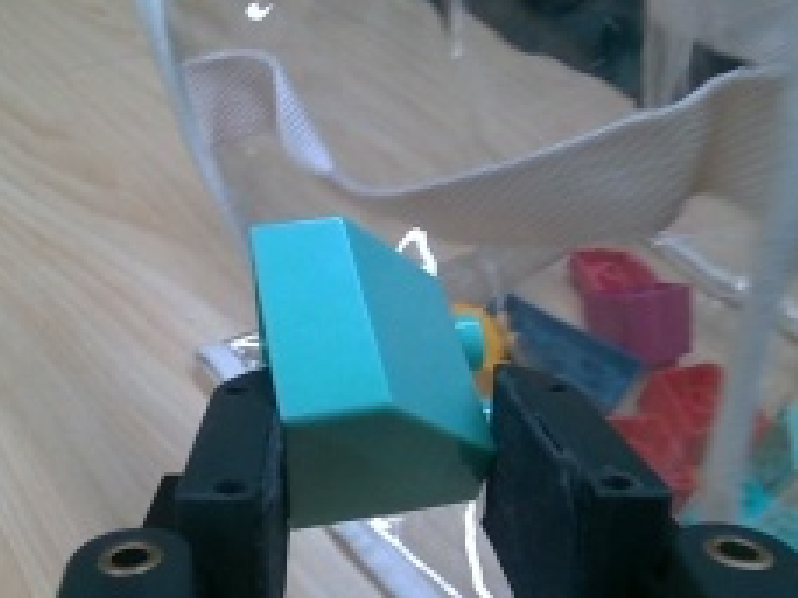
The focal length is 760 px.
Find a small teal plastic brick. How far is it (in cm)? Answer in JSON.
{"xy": [386, 442], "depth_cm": 9.4}
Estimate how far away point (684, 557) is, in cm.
6.8
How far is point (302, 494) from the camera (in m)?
0.099
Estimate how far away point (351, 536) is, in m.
0.243
